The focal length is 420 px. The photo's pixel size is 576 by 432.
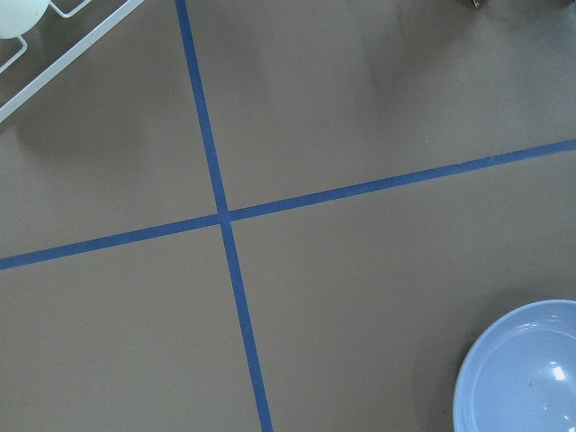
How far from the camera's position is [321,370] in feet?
1.246

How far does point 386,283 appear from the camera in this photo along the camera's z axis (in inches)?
15.38

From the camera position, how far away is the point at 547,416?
386 mm

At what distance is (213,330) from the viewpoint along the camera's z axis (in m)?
0.378

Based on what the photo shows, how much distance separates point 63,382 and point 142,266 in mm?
120

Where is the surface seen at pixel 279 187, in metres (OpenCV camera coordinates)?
(-0.008, -0.029, 0.393)

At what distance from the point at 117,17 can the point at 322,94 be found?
0.685ft

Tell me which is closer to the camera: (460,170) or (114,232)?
(114,232)

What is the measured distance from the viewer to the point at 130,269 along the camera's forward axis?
14.90 inches

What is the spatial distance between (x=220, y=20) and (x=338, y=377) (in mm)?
356

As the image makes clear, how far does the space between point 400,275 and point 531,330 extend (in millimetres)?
133

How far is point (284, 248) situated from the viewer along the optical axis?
1.274 feet

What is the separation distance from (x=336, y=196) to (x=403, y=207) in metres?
0.065

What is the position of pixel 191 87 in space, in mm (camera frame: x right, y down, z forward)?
(-92, -124, 398)

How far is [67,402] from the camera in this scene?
36.5cm

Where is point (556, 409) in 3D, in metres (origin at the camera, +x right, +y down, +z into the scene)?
(0.250, 0.178, 0.387)

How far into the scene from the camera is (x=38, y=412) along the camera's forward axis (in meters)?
0.362

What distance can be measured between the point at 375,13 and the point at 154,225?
0.978ft

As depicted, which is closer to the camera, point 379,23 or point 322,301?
point 322,301

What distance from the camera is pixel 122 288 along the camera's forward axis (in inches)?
14.82
